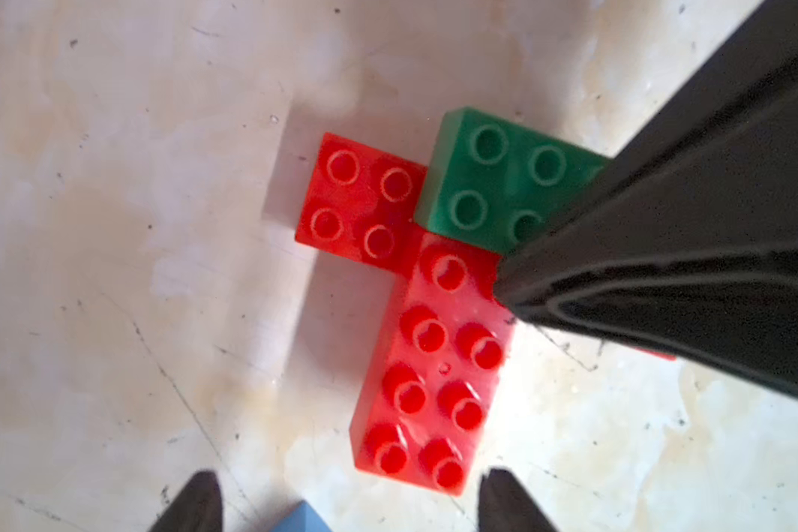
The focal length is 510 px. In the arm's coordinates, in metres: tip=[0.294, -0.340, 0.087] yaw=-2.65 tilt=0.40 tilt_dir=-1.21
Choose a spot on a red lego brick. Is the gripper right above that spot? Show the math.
Red lego brick: at (364, 191)
Going straight down, the gripper lands at: (334, 357)
Offset right in the picture ~ 0.008 m
Offset up in the picture ~ 0.053 m
Picture right, in the arm's axes = (cos(yaw), sin(yaw)) = (cos(-2.65), sin(-2.65)) = (-0.882, -0.472)
Picture up, in the arm's axes = (-sin(yaw), cos(yaw)) = (0.472, -0.882)
Move = offset right * picture right + offset up * picture up = 0.008 * (-0.882, -0.472) + 0.053 * (0.472, -0.882) = (0.018, -0.051) m
Goal = tip + move = (0.294, -0.340) + (0.018, -0.051) = (0.312, -0.391) m
Distance to move = sqrt(0.018**2 + (-0.051)**2) = 0.054 m
Lined up (within 0.02 m)? 0.054 >= 0.02, so no
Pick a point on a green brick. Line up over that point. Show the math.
Green brick: at (503, 172)
Going straight down, the gripper lands at: (334, 357)
Offset right in the picture ~ 0.044 m
Offset up in the picture ~ 0.058 m
Picture right, in the arm's axes = (cos(yaw), sin(yaw)) = (cos(-2.65), sin(-2.65)) = (-0.882, -0.472)
Picture up, in the arm's axes = (-sin(yaw), cos(yaw)) = (0.472, -0.882)
Move = offset right * picture right + offset up * picture up = 0.044 * (-0.882, -0.472) + 0.058 * (0.472, -0.882) = (-0.011, -0.072) m
Goal = tip + move = (0.294, -0.340) + (-0.011, -0.072) = (0.283, -0.412) m
Distance to move = sqrt((-0.011)**2 + (-0.072)**2) = 0.073 m
Already lined up (within 0.02 m)? 0.073 >= 0.02, so no
